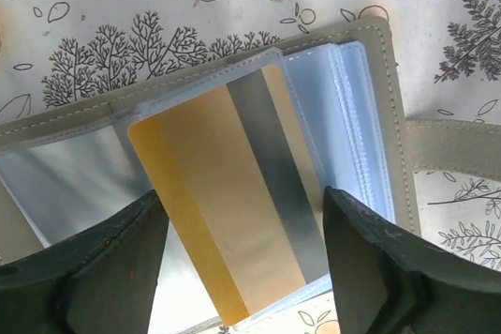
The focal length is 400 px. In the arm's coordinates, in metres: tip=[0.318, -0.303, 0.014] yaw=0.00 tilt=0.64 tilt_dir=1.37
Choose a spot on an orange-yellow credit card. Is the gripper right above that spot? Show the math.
Orange-yellow credit card: pixel (220, 147)
Spot straight below the gripper: (247, 198)
Offset right in the picture ≈ -0.010 m
Offset up in the picture ≈ 0.023 m
Picture right, in the arm's axes = (cos(yaw), sin(yaw)) = (cos(0.00), sin(0.00)) = (1.000, 0.000)
Picture up, in the arm's axes = (-sin(yaw), cos(yaw)) = (0.000, 1.000)
Move = offset right × picture right + offset up × picture up = -0.010 × (1.000, 0.000) + 0.023 × (0.000, 1.000) = (-0.010, 0.023) m
Goal = tip + move = (0.318, -0.303) + (-0.010, 0.023) = (0.308, -0.280) m
Length of the move = √((-0.010)² + 0.023²) = 0.025 m
Lined up (within 0.02 m)? 0.025 ≥ 0.02, so no
